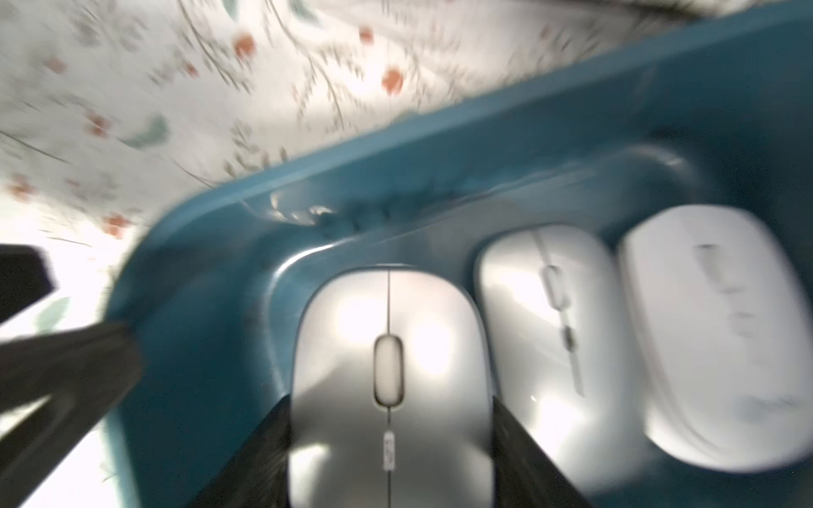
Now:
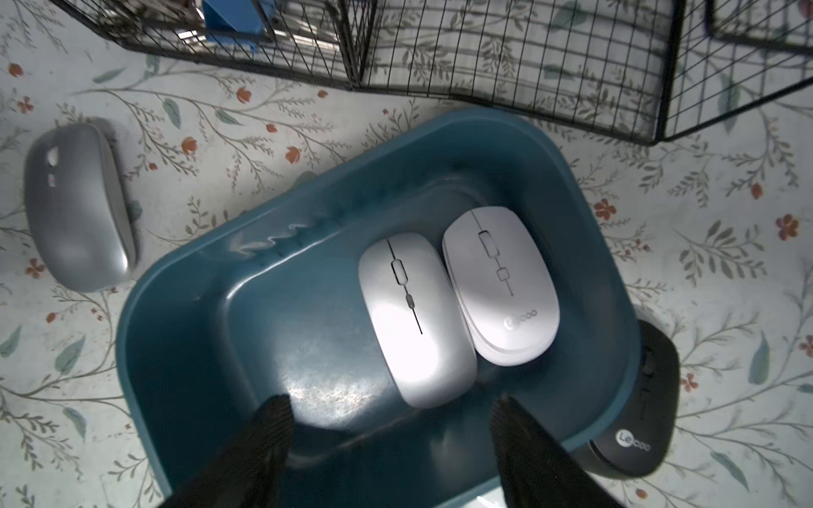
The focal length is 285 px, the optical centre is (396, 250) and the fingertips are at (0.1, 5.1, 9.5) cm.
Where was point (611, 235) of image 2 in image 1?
out of view
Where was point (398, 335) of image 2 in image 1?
[538, 388]
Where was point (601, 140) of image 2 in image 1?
out of view
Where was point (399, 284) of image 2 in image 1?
[554, 307]
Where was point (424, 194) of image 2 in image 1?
[597, 169]
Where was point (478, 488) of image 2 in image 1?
out of view
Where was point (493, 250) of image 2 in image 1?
[730, 282]
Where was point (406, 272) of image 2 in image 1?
[566, 290]
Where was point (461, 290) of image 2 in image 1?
[656, 336]
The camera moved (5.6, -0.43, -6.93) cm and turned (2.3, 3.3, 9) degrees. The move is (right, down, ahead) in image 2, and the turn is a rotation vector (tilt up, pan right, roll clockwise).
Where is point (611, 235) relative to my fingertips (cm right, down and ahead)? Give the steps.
Same point in image 1: out of view, so can't triangulate
Estimated depth ≈ 21.2 cm
Right of the camera = (x - centre x) * depth / focal length = (611 - 396) * 21.2 / 285 = 16.0 cm
Down from the camera = (y - centre y) * depth / focal length = (235 - 250) * 21.2 / 285 = -1.1 cm
From the fingertips = (right, down, depth) - fingertips = (16.0, -1.1, 21.2) - (0.1, 5.1, 9.5) = (15.9, -6.2, 11.7) cm
Between the fingers? no
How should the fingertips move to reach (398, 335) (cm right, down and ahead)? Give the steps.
Same point in image 1: (538, 388)
Lens distortion: small
Corrected for the turn = (538, 388) rotated by (-2.3, -3.3, -9) degrees = (541, 376)
Shift in x = 541 - 398 = 143 px
Pixels from centre = 541 - 396 = 145 px
Depth = (focal length * move right - pixels from centre * move ahead) / shift = (285 * 5.6 - 145 * (-6.93)) / 143 = (1596 - (-1004.85)) / 143 = 2600.85 / 143 = 18.2 cm
Right of the camera ≈ 0.1 cm
Down from the camera ≈ 5.1 cm
From the fingertips = (right, down, depth) - fingertips = (0.1, 5.1, 18.2) - (0.1, 5.1, 9.5) = (0.0, 0.0, 8.7) cm
Between the fingers? no
